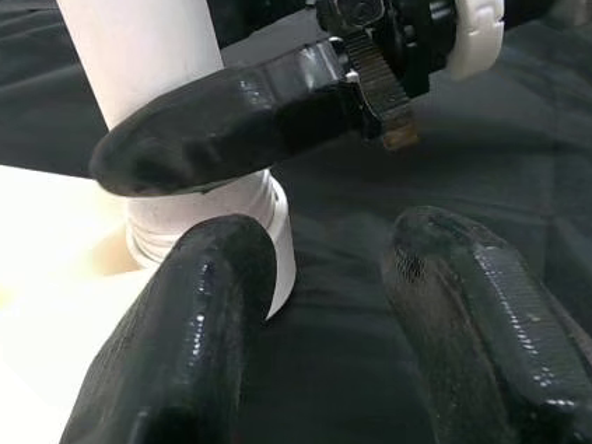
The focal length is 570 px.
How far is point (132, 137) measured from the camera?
5.08 inches

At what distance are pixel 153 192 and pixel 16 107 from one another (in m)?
0.23

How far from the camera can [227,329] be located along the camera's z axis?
0.07m

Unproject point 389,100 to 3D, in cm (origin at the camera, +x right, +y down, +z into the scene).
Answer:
(2.1, -2.8, 13.1)

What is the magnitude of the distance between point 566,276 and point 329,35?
0.403 ft

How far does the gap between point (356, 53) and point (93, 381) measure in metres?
0.10

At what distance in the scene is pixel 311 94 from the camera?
0.13m

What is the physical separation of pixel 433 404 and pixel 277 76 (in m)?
0.08

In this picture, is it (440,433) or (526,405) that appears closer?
(526,405)

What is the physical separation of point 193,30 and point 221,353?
0.09 meters

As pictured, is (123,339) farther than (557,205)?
No

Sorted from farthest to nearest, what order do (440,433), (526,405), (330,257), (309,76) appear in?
(330,257) → (309,76) → (440,433) → (526,405)

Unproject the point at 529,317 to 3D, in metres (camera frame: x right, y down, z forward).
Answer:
(0.025, 0.010, 0.063)

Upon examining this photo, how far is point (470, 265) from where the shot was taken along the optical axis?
0.231 feet

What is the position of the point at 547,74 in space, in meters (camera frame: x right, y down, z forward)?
(0.124, -0.072, 0.281)

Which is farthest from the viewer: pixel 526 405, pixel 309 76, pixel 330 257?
pixel 330 257

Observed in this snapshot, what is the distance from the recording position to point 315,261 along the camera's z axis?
21.5 cm

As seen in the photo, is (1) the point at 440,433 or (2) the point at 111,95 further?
(2) the point at 111,95

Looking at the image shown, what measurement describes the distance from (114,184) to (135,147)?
1.3 centimetres

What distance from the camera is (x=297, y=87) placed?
0.13m

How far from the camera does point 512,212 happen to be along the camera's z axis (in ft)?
0.72

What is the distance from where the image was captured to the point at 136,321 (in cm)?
6.7

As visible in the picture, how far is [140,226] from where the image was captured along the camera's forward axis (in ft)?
0.52
